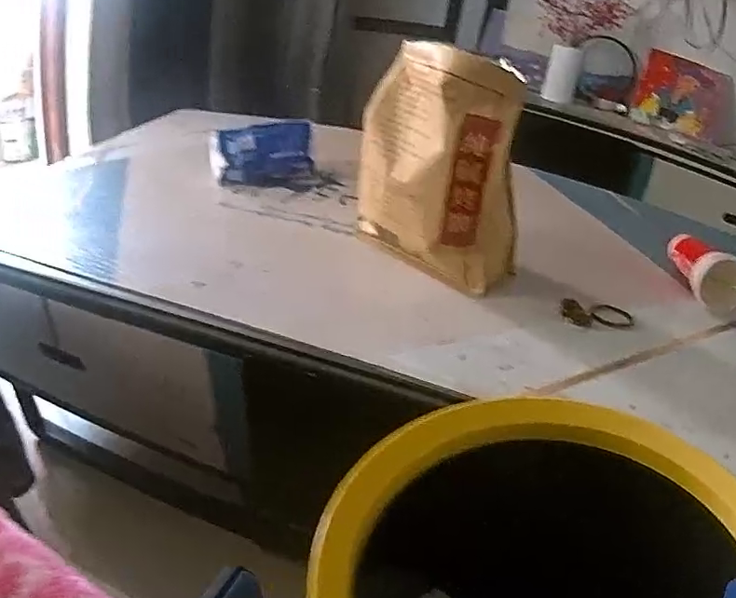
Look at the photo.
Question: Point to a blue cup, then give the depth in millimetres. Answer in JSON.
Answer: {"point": null, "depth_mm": null}

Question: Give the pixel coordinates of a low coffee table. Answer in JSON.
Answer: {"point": [274, 270]}

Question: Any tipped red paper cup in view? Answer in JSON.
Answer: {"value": true}

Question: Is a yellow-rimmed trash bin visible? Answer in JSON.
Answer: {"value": true}

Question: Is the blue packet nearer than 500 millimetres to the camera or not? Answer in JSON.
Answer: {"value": false}

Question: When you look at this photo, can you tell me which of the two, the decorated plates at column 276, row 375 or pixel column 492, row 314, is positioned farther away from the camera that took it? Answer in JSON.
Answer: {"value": null}

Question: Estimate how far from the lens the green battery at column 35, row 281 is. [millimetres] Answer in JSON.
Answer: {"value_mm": null}

